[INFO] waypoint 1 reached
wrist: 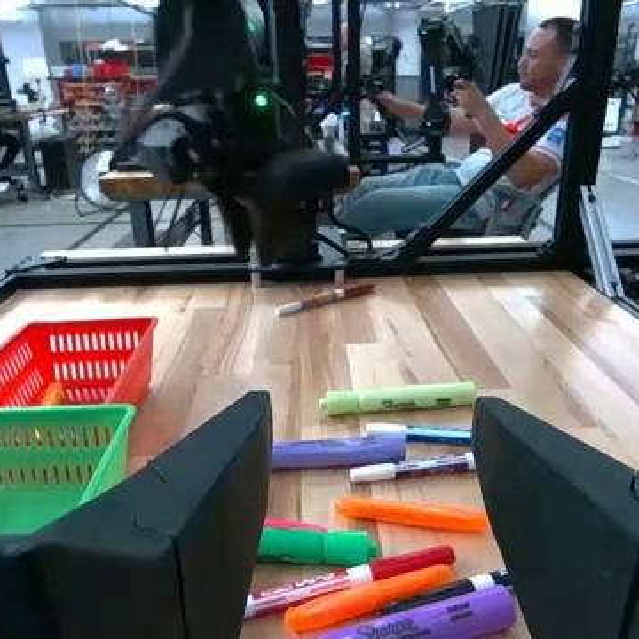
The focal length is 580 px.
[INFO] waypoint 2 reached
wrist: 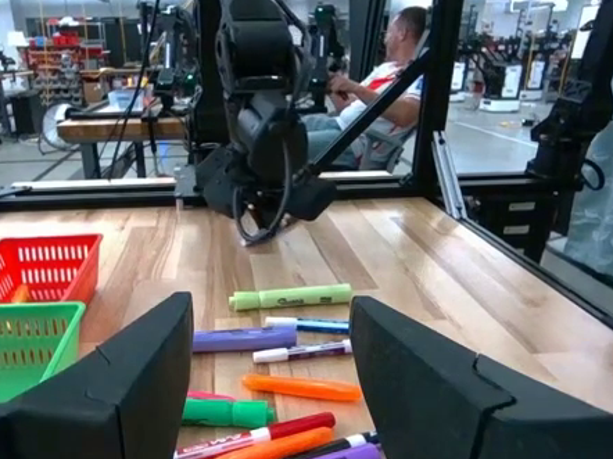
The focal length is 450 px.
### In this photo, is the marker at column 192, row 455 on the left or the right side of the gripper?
left

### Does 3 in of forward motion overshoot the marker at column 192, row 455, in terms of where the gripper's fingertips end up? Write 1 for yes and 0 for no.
0

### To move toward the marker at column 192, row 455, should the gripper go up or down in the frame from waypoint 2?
down

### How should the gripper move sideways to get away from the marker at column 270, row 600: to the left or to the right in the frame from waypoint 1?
right

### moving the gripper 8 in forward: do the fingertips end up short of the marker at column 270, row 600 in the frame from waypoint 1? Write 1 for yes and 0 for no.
0

